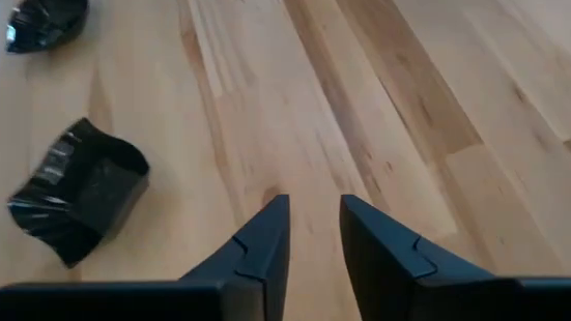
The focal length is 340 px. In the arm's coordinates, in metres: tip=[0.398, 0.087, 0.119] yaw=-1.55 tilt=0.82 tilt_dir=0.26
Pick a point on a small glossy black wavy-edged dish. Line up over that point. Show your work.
Small glossy black wavy-edged dish: at (49, 16)
Going straight down, the gripper lands at: (350, 256)
Gap right in the picture ≈ -0.288 m
Gap up in the picture ≈ 0.244 m
Picture right, in the arm's axes = (cos(yaw), sin(yaw)) = (cos(-1.55), sin(-1.55)) = (0.021, -1.000)
Picture up, in the arm's axes = (-sin(yaw), cos(yaw)) = (1.000, 0.021)
Move = gap right × picture right + gap up × picture up = -0.288 × (0.021, -1.000) + 0.244 × (1.000, 0.021) = (0.238, 0.293) m
Goal = tip + move = (0.398, 0.087) + (0.238, 0.293) = (0.636, 0.380) m
Distance to move = √(0.238² + 0.293²) = 0.377 m
Lined up before moving (within 0.02 m)? 0.377 ≥ 0.02, so no
